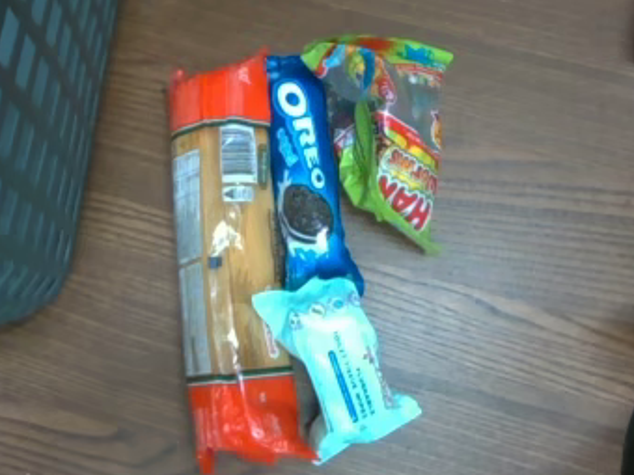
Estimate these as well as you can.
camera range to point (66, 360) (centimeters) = 44
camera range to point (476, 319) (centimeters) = 46
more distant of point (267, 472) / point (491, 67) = point (491, 67)
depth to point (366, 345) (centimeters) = 41
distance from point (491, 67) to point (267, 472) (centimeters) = 37
